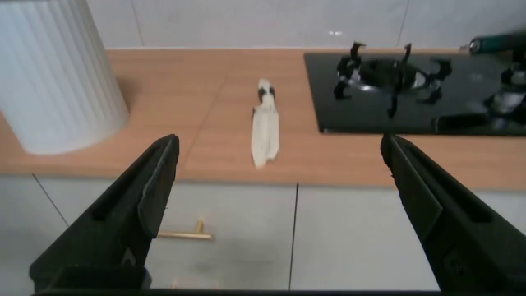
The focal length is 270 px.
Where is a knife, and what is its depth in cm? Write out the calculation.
Location: (265, 132)
Edges: (251, 123), (279, 123)
Span in the image = 279 - 251 = 28 px
Physical span ≈ 4.4 cm
Distance from the camera = focal length × physical span / span in the image = 270 × 4.4 / 28 = 42.4 cm
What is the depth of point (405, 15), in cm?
77.4
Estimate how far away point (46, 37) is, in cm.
32.2
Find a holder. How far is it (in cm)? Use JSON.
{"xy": [57, 77], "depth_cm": 34.4}
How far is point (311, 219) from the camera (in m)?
0.444
